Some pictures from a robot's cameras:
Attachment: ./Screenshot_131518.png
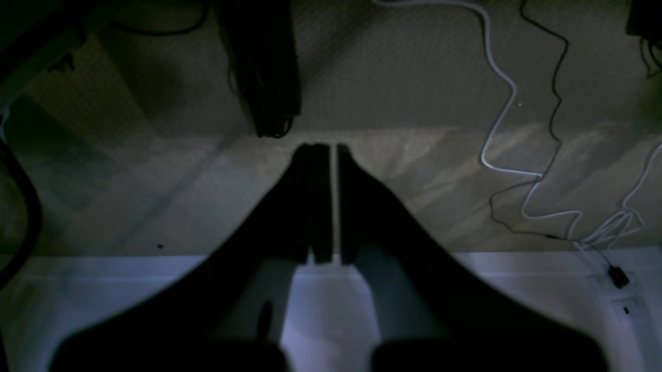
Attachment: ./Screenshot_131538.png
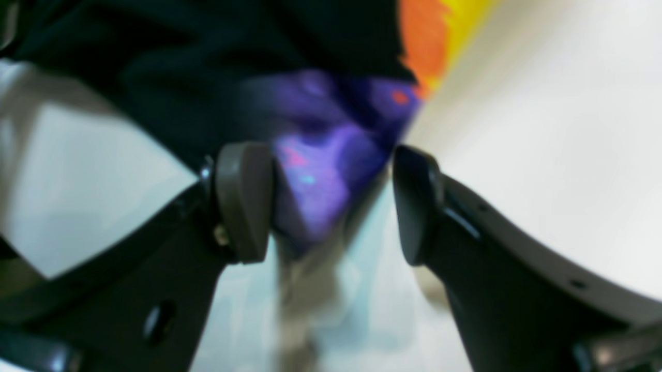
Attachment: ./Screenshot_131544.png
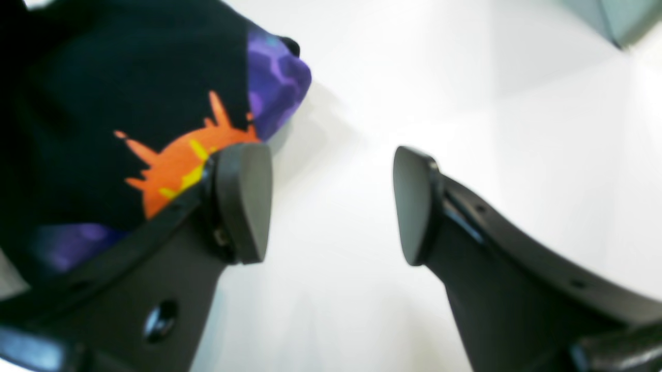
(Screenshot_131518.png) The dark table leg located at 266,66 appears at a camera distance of 53.8 cm.
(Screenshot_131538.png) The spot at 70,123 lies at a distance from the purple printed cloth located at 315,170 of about 13.8 cm.
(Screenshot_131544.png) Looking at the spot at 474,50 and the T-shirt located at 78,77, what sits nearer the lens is the T-shirt located at 78,77.
